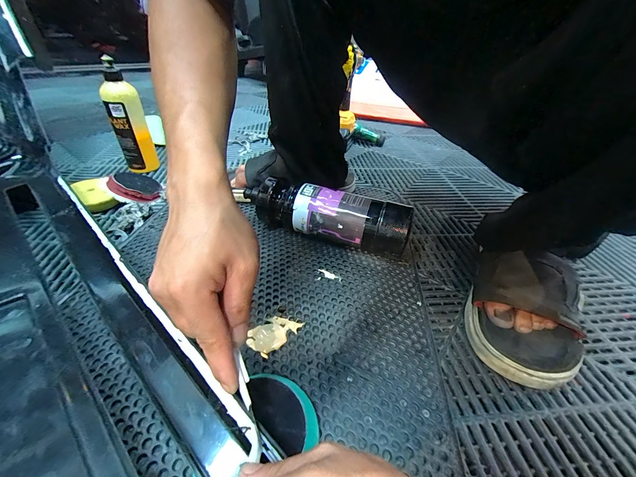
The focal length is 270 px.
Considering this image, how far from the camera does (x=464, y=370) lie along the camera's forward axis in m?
0.298

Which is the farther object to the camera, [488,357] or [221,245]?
[488,357]

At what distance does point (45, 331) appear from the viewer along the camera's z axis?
291mm

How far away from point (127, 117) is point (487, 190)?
30.89 inches

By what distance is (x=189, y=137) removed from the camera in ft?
0.750

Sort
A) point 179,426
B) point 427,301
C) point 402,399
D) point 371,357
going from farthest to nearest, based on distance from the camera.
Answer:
1. point 427,301
2. point 371,357
3. point 402,399
4. point 179,426

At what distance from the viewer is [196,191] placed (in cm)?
21.5

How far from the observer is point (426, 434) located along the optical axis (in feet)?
0.792

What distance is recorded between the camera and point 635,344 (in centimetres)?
33.9

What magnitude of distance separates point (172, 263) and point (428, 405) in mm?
261

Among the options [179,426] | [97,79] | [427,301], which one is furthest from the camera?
[97,79]

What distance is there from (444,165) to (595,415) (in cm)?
58.4

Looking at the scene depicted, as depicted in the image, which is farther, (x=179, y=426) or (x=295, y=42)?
(x=295, y=42)

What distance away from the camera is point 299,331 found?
0.317 m

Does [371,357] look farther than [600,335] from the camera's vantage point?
No

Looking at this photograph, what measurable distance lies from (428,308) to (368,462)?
0.789 feet

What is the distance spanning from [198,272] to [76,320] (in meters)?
0.236

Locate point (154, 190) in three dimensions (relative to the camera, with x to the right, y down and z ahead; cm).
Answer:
(-31.4, -9.2, 52.2)

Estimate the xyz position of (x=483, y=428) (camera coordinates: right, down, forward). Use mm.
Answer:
(155, 178, 255)

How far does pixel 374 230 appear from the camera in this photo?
14.96 inches

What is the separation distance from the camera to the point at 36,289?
0.342 metres

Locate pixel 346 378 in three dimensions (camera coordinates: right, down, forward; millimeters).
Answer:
(29, 142, 277)

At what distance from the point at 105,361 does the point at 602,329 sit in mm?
585
